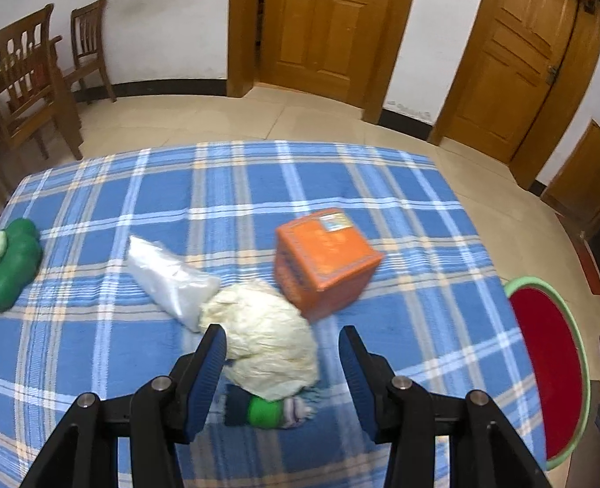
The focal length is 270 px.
Depth of the spot at pixel (287, 43) from the viewer? Answer in a sentence.
The spot at pixel (287, 43) has a depth from the camera of 1.480 m.
How far does the camera sit from the spot at pixel (502, 175)? Answer in a sentence.
The spot at pixel (502, 175) is at a depth of 1.552 m.
For this image, is the spot at pixel (303, 339) less than 0.09 m away from the camera? Return a boolean.
false
Given the spot at pixel (210, 443) and the spot at pixel (52, 266), return the one closer to the camera. Answer in a sentence.
Between the spot at pixel (210, 443) and the spot at pixel (52, 266), the one that comes first in depth is the spot at pixel (210, 443).
Distance from camera to the spot at pixel (371, 300): does it exceed 0.3 m? Return a boolean.
false
From where this photo was taken, how far away is the spot at pixel (163, 99)? Answer in a sentence.
From the lens, the spot at pixel (163, 99) is about 1.523 m away.
